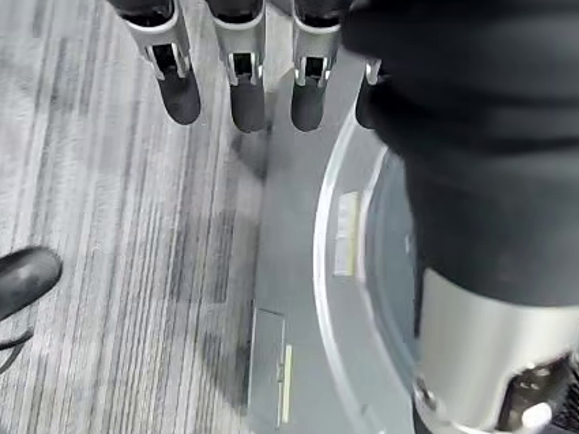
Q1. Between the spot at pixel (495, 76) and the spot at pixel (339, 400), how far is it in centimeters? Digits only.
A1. 42.8

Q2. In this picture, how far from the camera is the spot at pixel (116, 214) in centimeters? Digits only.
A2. 57.6

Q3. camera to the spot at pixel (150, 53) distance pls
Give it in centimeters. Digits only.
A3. 14.6

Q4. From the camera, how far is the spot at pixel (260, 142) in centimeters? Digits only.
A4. 68.1

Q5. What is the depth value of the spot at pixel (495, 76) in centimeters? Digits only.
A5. 4.7

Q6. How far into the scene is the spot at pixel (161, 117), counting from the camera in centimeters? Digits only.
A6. 61.2

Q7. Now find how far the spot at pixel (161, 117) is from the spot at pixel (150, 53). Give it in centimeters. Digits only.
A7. 49.3

